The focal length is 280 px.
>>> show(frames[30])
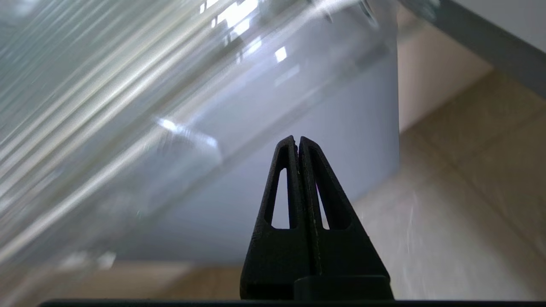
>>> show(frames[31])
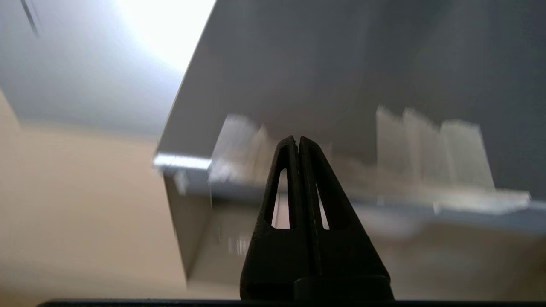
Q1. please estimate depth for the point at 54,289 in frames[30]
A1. 653 mm.

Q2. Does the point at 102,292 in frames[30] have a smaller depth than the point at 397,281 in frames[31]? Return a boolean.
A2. True

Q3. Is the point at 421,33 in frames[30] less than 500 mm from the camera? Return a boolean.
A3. False

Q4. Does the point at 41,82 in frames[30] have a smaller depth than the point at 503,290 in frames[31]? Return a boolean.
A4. True

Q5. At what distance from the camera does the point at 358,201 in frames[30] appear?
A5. 969 mm.

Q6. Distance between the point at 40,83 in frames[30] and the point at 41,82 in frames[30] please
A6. 2 mm.

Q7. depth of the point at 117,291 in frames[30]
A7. 820 mm.

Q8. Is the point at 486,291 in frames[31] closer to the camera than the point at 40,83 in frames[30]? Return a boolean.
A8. False

